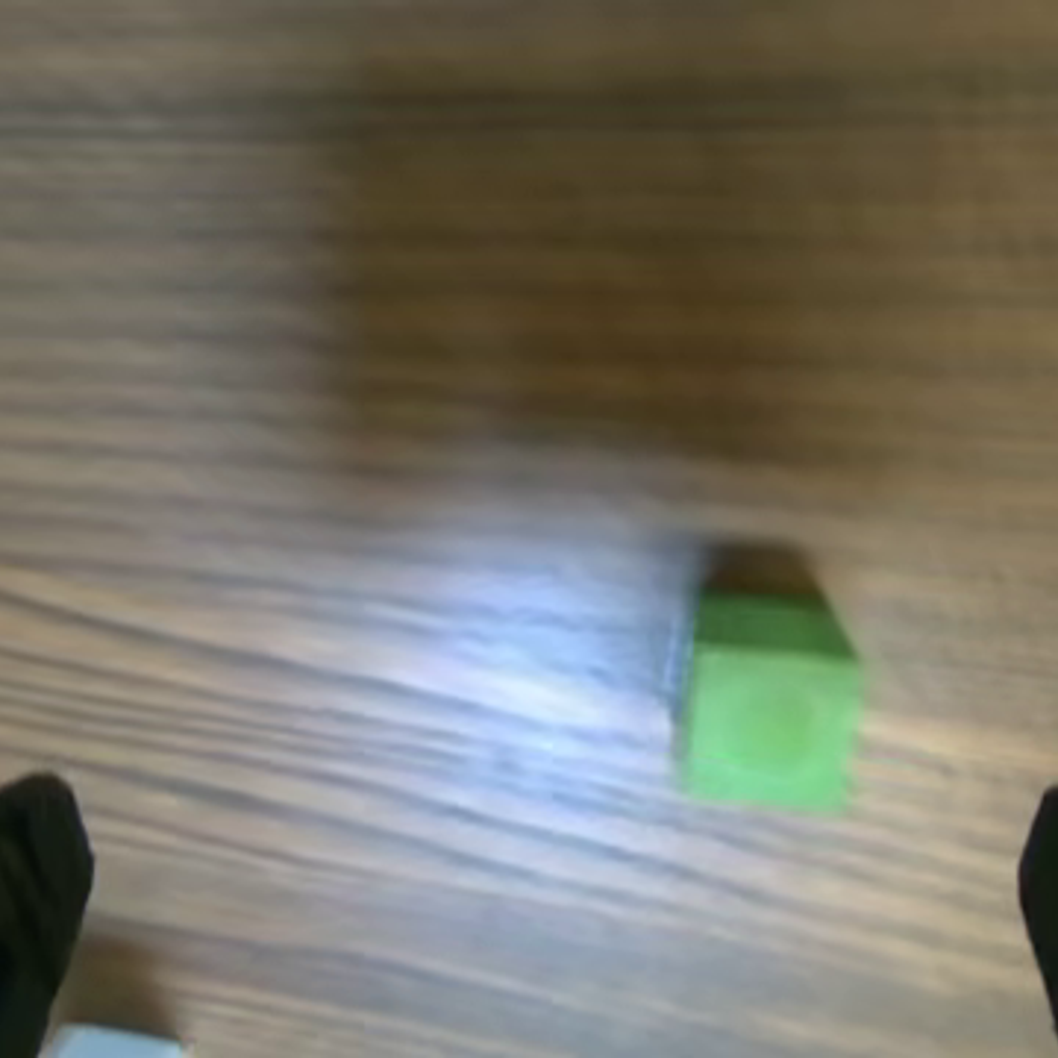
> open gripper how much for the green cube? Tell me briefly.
2.8 cm or so.
